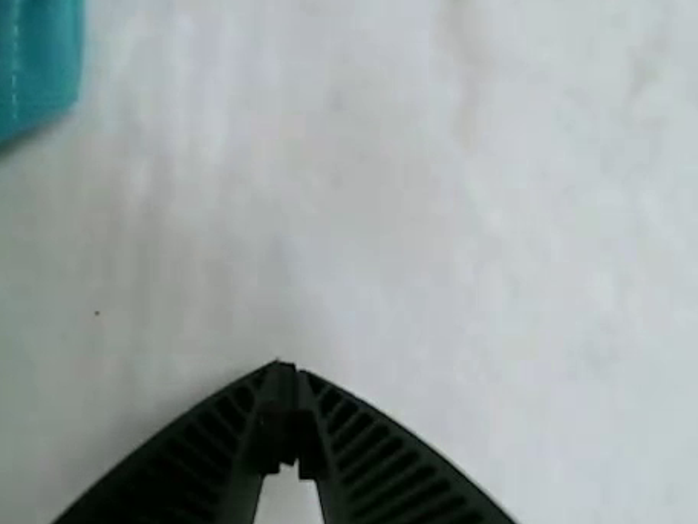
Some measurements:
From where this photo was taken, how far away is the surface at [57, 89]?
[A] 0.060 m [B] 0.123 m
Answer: B
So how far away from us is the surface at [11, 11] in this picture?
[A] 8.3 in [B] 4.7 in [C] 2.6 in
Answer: B
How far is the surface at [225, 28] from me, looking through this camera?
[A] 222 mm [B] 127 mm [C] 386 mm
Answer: B
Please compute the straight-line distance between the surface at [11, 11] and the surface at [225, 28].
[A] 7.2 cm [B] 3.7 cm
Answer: B
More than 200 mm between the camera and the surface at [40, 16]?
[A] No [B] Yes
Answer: A
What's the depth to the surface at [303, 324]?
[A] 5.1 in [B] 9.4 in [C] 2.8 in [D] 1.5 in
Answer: A
